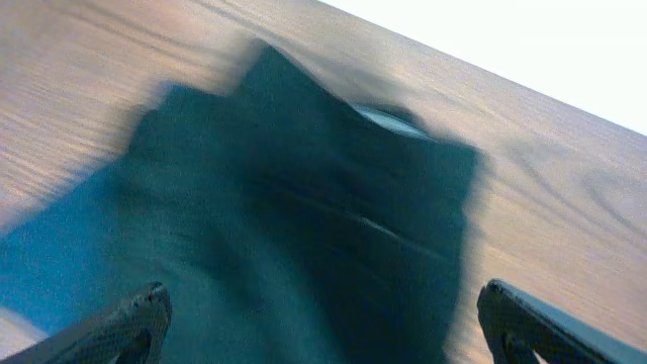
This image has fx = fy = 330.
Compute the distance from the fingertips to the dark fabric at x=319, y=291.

14.1 centimeters

